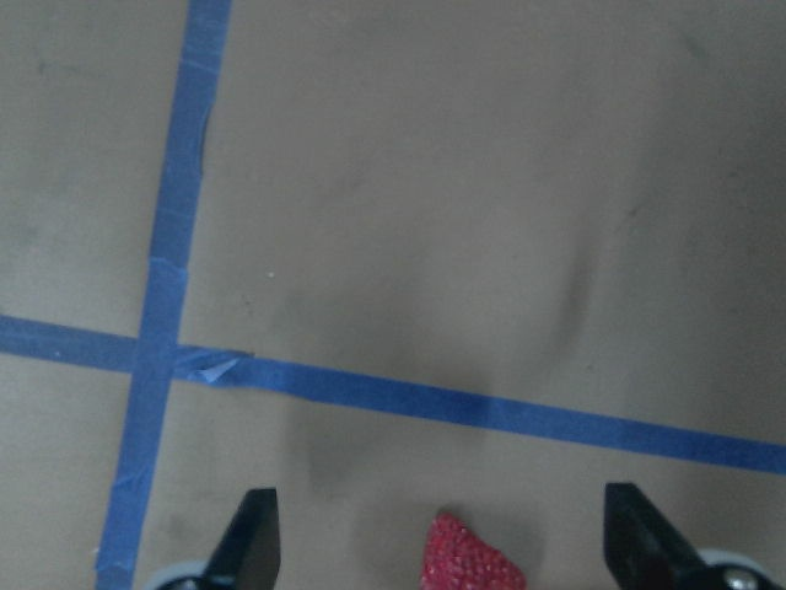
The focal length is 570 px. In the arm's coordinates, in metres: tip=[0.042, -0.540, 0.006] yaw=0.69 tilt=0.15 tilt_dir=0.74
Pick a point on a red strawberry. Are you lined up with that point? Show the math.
Red strawberry: pixel (459, 562)
Spot straight below the gripper: (432, 490)
Offset right in the picture ≈ 0.004 m
Offset up in the picture ≈ -0.014 m
Picture right, in the arm's axes = (cos(yaw), sin(yaw)) = (cos(0.69), sin(0.69)) = (0.771, 0.637)
Picture up, in the arm's axes = (-sin(yaw), cos(yaw)) = (-0.637, 0.771)
Move = offset right × picture right + offset up × picture up = 0.004 × (0.771, 0.637) + (-0.014) × (-0.637, 0.771) = (0.012, -0.008) m
Target = tip + move = (0.042, -0.540) + (0.012, -0.008) = (0.054, -0.548) m
Distance to move = √(0.012² + (-0.008)²) = 0.014 m
Lined up (within 0.02 m)? 0.014 < 0.02, so yes
